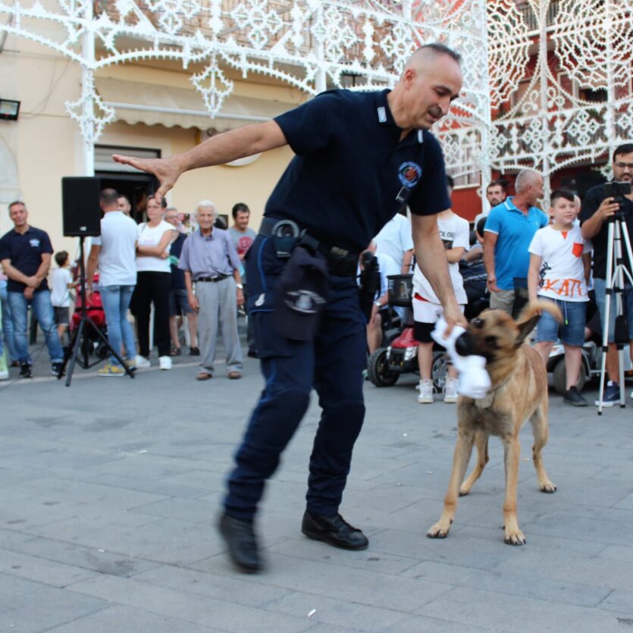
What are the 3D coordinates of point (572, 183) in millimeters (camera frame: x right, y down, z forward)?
(8361, -4329, 29272)

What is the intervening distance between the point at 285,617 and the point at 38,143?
13294 millimetres

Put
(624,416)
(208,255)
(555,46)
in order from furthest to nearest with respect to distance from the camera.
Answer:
1. (555,46)
2. (208,255)
3. (624,416)

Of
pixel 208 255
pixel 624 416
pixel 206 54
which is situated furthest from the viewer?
pixel 206 54

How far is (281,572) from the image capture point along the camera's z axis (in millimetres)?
3578

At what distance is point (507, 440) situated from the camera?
4.13 metres

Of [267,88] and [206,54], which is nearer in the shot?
[206,54]

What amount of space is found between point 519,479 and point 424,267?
163cm

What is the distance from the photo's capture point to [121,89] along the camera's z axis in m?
15.7

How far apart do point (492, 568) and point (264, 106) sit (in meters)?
15.6

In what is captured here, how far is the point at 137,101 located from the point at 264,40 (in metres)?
2.95

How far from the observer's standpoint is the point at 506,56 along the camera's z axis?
22.7 meters

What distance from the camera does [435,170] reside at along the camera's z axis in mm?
3988

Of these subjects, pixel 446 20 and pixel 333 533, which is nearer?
pixel 333 533

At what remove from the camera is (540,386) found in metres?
4.54

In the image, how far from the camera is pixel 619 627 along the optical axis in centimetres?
295

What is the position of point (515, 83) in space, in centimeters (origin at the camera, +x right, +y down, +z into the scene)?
(493, -578, 2234)

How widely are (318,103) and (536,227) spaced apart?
16.3 feet

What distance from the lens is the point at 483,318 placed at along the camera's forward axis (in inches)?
154

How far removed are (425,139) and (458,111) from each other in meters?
18.1

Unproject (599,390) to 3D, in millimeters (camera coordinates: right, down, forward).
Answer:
(2573, 669, 8142)

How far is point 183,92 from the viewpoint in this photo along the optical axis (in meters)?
16.5

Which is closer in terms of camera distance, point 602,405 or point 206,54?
point 602,405
